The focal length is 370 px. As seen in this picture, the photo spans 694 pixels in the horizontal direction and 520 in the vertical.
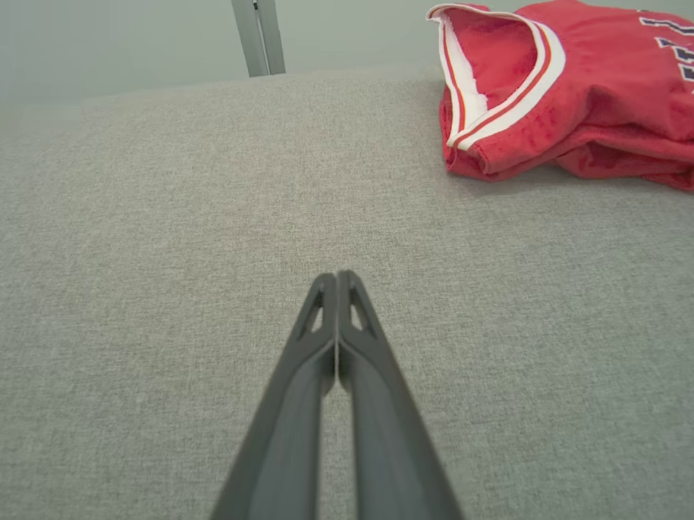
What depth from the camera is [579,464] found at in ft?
0.481

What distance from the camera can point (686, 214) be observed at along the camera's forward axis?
0.724ft

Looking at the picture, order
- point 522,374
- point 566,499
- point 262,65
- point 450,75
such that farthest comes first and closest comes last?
point 262,65
point 450,75
point 522,374
point 566,499

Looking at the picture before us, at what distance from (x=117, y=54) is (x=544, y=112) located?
0.770 metres

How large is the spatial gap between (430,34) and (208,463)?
30.31 inches

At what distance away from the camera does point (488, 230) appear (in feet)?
0.699

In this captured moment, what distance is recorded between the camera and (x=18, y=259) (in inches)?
8.33

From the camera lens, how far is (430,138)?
0.920 feet

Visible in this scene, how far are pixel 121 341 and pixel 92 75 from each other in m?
0.759

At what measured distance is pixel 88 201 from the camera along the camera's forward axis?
9.64 inches

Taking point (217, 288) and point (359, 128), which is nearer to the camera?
point (217, 288)

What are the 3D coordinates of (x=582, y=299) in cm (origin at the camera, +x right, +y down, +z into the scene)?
(11.1, 1.9, 18.5)

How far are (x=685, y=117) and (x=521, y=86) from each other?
87 millimetres

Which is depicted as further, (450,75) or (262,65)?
(262,65)

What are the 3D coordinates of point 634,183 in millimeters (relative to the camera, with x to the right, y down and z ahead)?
(177, -48, 240)

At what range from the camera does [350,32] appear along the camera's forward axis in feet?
2.269

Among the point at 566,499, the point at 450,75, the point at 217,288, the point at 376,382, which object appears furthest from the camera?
the point at 450,75

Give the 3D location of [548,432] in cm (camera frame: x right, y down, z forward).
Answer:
(7.9, 6.8, 15.2)

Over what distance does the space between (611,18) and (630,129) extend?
0.112 metres

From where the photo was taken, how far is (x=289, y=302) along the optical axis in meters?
0.188

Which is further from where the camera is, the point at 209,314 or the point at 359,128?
the point at 359,128

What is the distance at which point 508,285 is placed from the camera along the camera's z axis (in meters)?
0.190

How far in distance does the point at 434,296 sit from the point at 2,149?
40.4 centimetres
